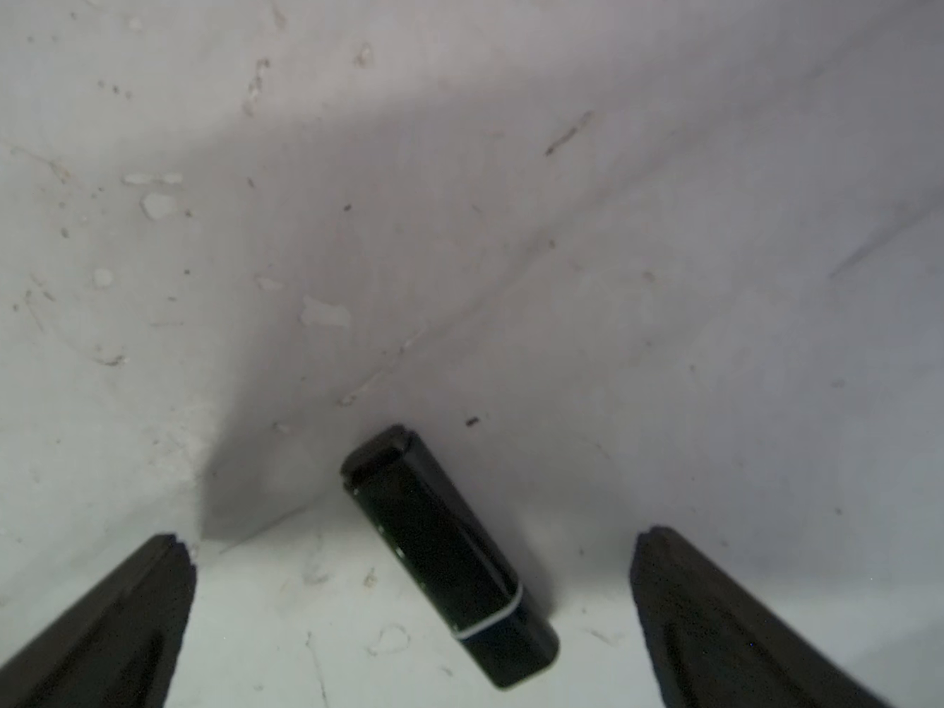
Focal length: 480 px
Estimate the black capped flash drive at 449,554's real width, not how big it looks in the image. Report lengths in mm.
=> Around 17 mm, I'd say.
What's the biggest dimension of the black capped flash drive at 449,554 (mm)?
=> around 58 mm
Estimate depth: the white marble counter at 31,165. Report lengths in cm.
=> About 8.9 cm from the camera.
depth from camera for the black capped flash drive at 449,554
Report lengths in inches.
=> It's 3.6 in away.
